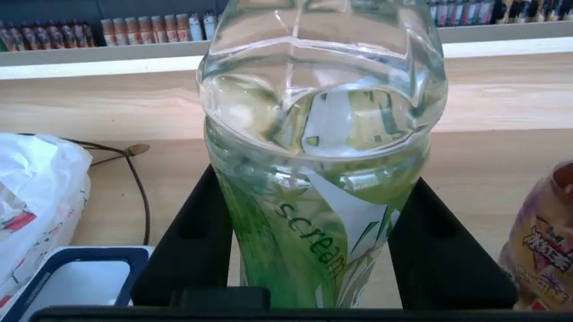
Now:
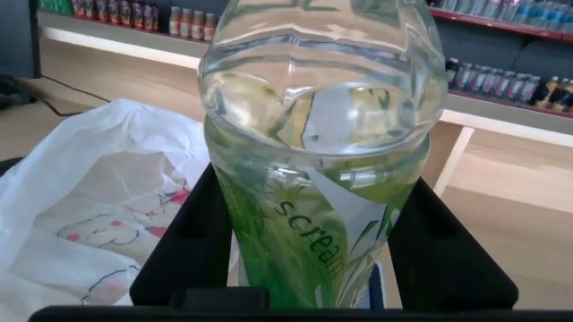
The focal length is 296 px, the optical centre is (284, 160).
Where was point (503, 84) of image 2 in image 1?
[458, 11]
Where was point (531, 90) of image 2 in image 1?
[488, 10]
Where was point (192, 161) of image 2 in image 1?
[33, 179]
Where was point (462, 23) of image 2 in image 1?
out of view
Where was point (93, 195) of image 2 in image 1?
out of view
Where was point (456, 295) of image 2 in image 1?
on the gripper
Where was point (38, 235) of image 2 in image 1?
out of view
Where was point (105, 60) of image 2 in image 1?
out of view
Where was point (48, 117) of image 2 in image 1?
out of view
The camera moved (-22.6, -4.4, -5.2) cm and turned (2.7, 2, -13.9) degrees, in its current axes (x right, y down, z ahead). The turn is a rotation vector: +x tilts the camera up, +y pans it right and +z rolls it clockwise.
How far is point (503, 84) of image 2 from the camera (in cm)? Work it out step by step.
Match in image 1: (458, 11)
Lens distortion: small
With the camera's turn undone = (458, 11) rotated by (-2.7, -2, 13.9) degrees = (469, 74)
Shift in x = 469 - 503 = -34 px
Pixels from centre = 469 - 284 = 185 px
Depth = (focal length * move right - pixels from centre * move ahead) / shift = (296 * (-22.6) - 185 * (-5.2)) / (-34) = (-6689.6 - (-962)) / (-34) = -5727.6 / (-34) = 168.5 cm
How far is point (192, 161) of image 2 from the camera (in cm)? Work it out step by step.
Match in image 1: (33, 179)
Lens distortion: small
With the camera's turn undone = (33, 179) rotated by (-2.7, -2, 13.9) degrees = (16, 130)
Shift in x = 16 - 192 = -176 px
Pixels from centre = 16 - 284 = -268 px
Depth = (focal length * move right - pixels from centre * move ahead) / shift = (296 * (-22.6) - (-268) * (-5.2)) / (-176) = (-6689.6 - 1393.6) / (-176) = -8083.2 / (-176) = 45.9 cm
